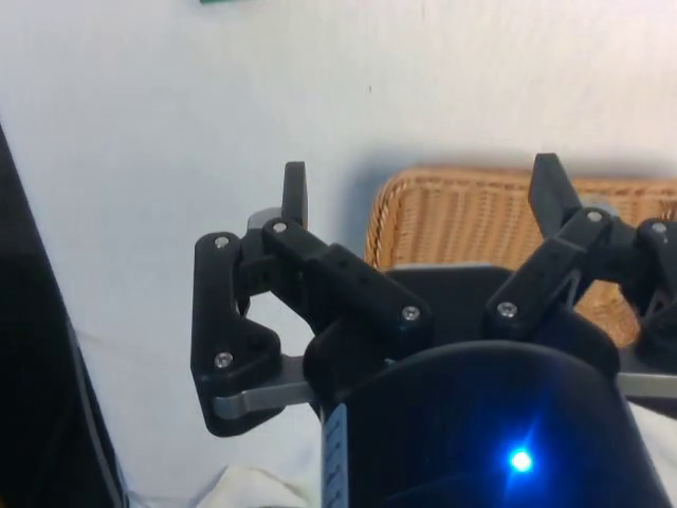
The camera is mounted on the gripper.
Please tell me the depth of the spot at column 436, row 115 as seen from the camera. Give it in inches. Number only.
20.5
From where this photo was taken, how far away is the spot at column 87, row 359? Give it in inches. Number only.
27.4
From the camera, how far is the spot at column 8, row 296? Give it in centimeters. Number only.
66.2
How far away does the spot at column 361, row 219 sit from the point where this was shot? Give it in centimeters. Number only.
58.4
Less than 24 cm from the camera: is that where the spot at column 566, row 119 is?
no
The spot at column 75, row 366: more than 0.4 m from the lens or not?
yes
